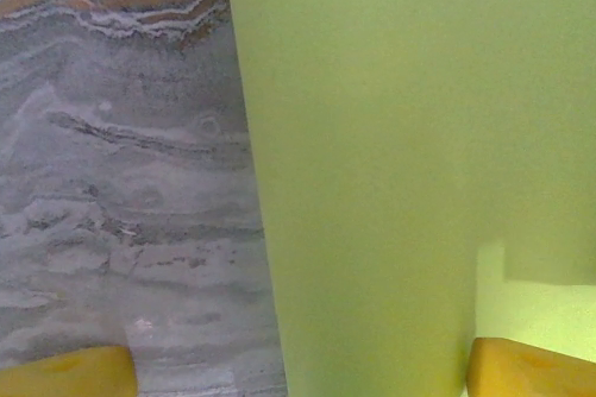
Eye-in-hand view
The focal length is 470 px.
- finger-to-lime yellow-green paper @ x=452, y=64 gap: 2.5 in
